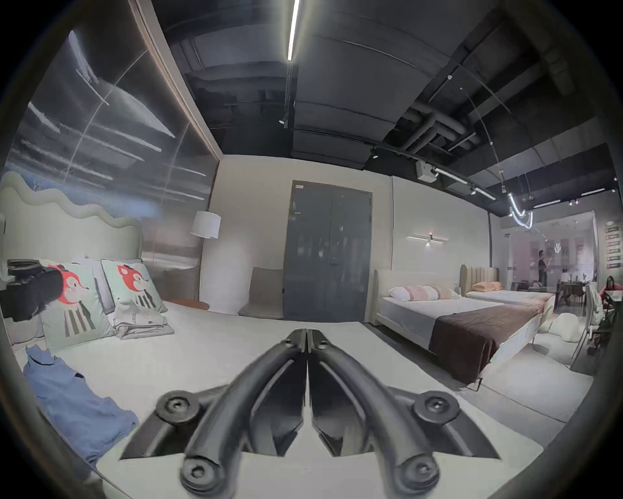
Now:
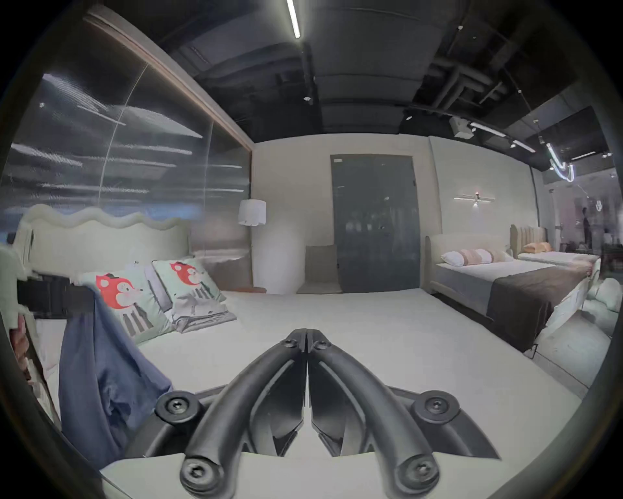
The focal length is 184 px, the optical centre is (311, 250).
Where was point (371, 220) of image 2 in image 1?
[323, 247]
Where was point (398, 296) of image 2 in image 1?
[336, 327]
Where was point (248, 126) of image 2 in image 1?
[222, 135]
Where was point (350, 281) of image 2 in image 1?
[293, 308]
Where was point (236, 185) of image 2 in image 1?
[197, 192]
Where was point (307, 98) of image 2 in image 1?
[282, 121]
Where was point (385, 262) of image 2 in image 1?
[332, 292]
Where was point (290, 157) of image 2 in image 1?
[255, 175]
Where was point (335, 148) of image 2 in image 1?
[299, 175]
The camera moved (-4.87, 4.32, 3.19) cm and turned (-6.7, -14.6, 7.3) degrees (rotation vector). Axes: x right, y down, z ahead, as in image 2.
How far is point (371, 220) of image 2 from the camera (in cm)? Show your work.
In image 1: (323, 247)
Lens distortion: small
Without the rotation = (323, 247) rotated by (6.7, 14.6, -7.3) degrees = (370, 220)
Parallax in x = 370 - 371 = -1 px, too small to triangulate
Estimated depth ≈ 278.9 cm
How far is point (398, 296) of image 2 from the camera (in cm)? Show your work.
In image 1: (336, 327)
Lens distortion: too large to triangulate
Estimated depth ≈ 113.9 cm
